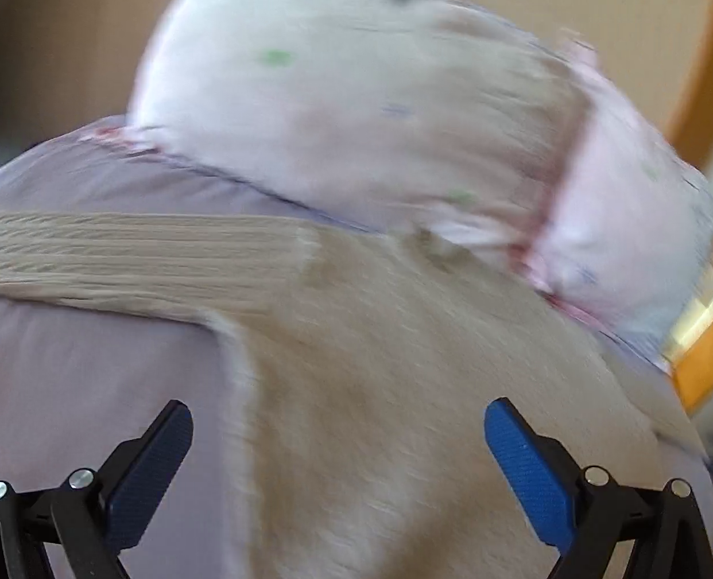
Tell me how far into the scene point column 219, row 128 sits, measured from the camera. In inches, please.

14.2

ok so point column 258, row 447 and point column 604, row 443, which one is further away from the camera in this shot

point column 604, row 443

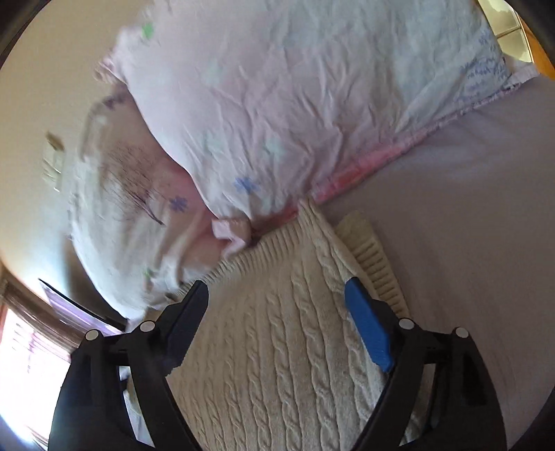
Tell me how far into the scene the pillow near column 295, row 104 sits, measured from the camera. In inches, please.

6.7

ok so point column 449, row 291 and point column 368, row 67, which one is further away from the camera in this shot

point column 368, row 67

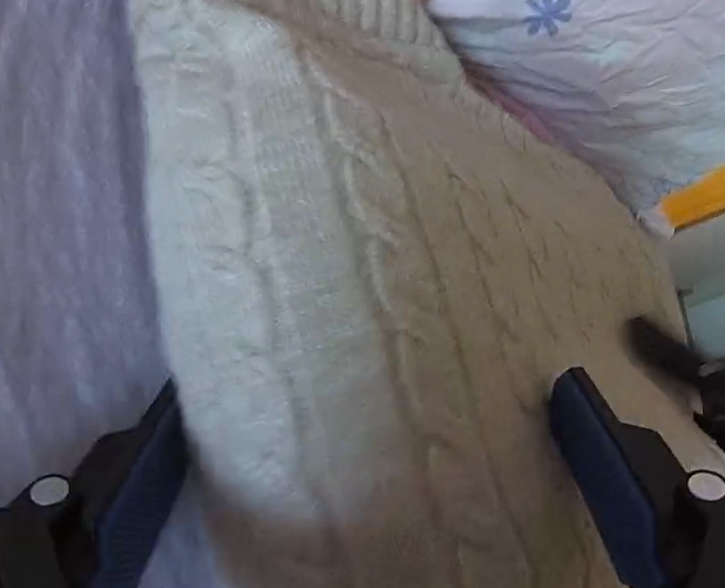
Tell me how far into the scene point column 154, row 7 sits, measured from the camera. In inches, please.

4.4

